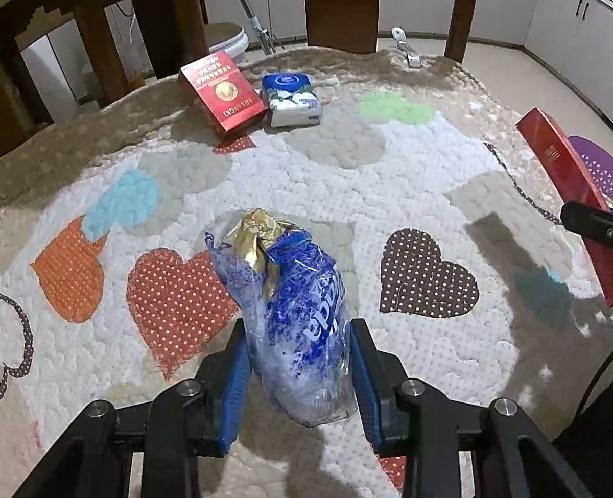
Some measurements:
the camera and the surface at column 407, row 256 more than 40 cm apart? No
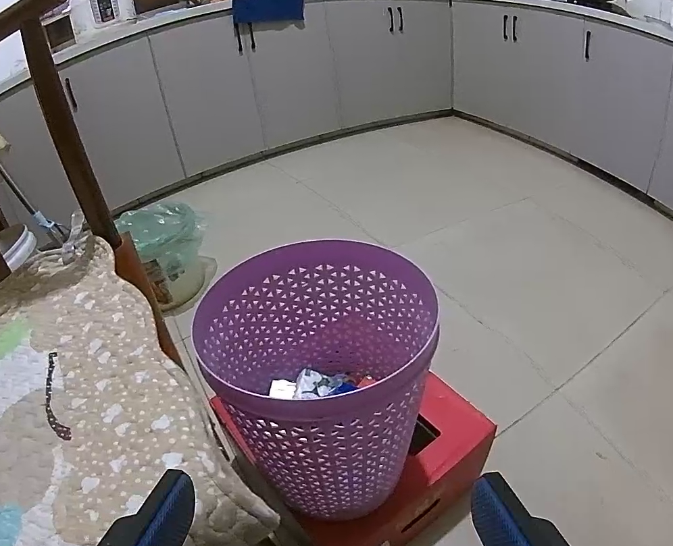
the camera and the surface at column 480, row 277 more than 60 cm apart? Yes
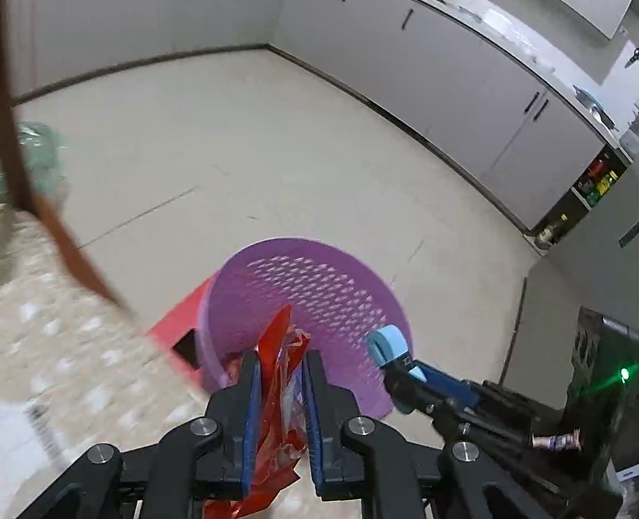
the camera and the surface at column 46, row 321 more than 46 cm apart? No
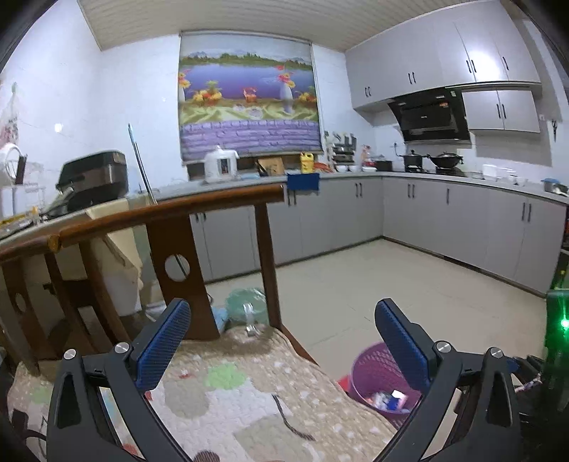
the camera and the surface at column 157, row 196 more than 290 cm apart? No
